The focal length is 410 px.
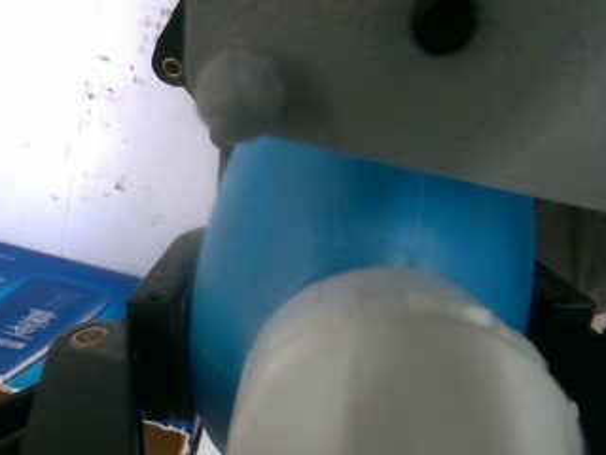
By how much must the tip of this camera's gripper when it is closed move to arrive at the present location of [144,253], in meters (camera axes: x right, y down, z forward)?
(-0.151, 0.016, 0.257)

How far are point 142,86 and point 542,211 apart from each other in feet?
1.332

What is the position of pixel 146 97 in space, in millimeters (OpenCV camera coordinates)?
(-128, -106, 333)

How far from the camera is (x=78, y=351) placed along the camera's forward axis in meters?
0.067

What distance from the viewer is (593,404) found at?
72mm

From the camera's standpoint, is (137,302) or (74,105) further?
(74,105)

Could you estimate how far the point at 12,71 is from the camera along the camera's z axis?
325mm

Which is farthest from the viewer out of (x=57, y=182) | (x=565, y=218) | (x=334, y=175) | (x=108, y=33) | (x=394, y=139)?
(x=565, y=218)

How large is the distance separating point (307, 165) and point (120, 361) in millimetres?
44

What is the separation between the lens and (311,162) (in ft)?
0.230

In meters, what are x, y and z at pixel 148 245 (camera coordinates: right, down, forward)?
(-0.140, 0.016, 0.369)

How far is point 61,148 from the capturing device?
0.343 metres

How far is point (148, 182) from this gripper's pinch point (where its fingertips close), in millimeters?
282

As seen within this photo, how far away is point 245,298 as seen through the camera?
72mm

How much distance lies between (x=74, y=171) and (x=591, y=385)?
37.8 cm

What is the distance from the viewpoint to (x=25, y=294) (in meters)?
0.300

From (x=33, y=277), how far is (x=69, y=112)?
0.451 feet

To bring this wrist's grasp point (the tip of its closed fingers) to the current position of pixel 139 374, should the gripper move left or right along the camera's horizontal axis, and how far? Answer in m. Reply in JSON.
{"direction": "left", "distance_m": 0.037}

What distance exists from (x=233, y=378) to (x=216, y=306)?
0.51 inches

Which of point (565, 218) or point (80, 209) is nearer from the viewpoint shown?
point (80, 209)

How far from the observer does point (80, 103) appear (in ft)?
1.092

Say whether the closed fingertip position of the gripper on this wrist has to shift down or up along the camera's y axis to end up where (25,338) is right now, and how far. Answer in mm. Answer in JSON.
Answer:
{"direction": "down", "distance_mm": 63}

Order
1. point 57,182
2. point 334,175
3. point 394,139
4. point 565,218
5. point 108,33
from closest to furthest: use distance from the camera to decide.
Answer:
point 394,139 < point 334,175 < point 108,33 < point 57,182 < point 565,218

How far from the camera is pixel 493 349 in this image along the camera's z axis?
5.2cm

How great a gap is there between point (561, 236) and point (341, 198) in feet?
1.488

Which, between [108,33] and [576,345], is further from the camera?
[108,33]

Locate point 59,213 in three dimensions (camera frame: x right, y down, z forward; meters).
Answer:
(-0.215, -0.013, 0.358)
